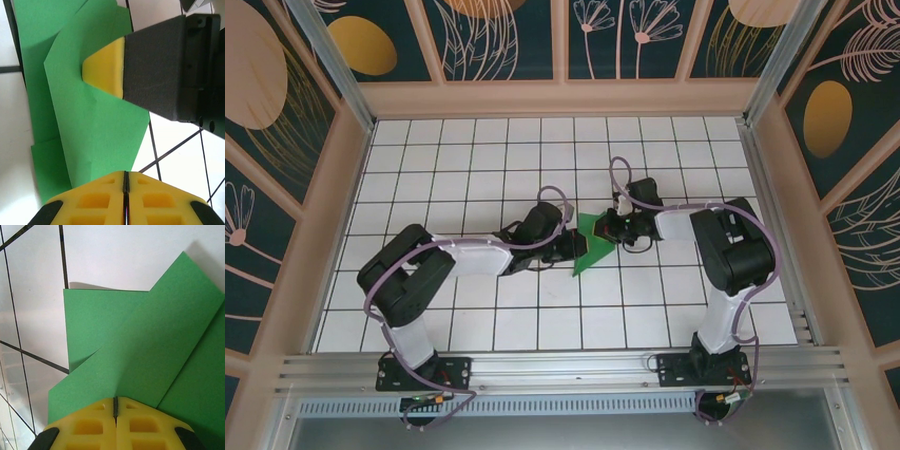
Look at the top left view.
Operator: How much do the fingers need to go left or right to get in line with the paper at 92,119 in cm? Number only. Count right as positive.
Robot: -2.5
Operator: Homework: in the wrist camera image, how far above or below the gripper axis is the paper at 92,119 in cm? Number only. Use signs: + is down.
Robot: -0.5
Operator: How far away along the pointing direction is the paper at 92,119 from the gripper fingertips in cm? Number only.
Robot: 5.3
